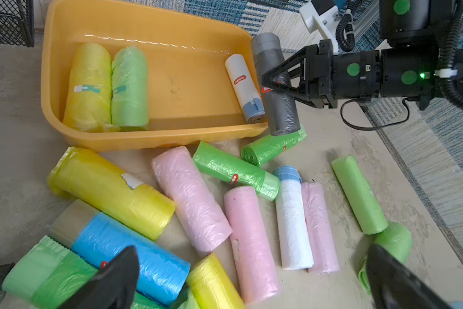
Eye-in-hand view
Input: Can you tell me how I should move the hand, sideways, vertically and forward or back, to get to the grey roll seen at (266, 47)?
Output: 1.9 cm to the right, 2.3 cm up, 29.9 cm forward.
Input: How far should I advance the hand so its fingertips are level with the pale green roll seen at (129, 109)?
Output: 22.7 cm.
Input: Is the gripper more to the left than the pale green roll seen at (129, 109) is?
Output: No.
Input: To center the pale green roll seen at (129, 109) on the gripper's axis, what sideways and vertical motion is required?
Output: 16.8 cm to the left, 4.1 cm down.
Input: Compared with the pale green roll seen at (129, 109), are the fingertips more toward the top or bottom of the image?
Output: Bottom.
